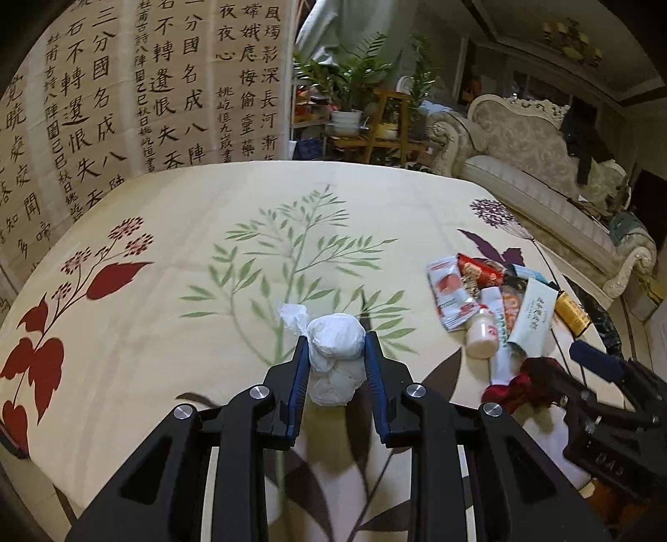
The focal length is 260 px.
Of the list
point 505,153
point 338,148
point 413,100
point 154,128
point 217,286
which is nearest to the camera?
point 217,286

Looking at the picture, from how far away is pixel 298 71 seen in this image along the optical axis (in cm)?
81.3

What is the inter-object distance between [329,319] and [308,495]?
3.77 inches

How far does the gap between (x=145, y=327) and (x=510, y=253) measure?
39.7cm

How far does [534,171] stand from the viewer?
143.1 centimetres

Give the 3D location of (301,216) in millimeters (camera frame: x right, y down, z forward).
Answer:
(-40, -73, 284)

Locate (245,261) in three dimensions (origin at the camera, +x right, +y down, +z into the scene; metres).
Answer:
(-0.082, -0.017, 0.220)

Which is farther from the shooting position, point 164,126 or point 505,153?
point 505,153

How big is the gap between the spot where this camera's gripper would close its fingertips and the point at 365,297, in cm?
7.8

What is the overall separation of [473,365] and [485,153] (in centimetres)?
207.9

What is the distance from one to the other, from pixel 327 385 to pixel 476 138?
1.942 m

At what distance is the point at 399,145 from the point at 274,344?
131.1 cm

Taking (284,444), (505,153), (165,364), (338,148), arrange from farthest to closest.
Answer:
(505,153) → (338,148) → (165,364) → (284,444)

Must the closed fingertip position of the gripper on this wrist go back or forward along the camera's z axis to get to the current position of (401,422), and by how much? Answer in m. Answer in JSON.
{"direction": "back", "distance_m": 0.065}

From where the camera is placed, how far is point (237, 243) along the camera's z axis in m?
0.237

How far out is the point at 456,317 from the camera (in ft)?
0.597

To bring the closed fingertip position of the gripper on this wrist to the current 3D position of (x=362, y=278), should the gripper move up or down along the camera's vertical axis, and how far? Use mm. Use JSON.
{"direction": "up", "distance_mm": 37}

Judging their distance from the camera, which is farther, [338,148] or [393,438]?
[338,148]

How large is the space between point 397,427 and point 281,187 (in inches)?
13.28

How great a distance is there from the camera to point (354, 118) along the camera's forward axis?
105.2 cm

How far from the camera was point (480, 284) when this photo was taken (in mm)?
210

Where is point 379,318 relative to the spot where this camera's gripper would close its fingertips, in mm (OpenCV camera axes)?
(33, -6, 58)

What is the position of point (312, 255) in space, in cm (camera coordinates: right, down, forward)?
(-2.2, -2.3, 23.5)

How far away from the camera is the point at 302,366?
0.095 meters

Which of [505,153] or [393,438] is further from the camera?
[505,153]

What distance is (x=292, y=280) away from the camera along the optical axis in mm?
209

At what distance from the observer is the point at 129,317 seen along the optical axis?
15.8 centimetres
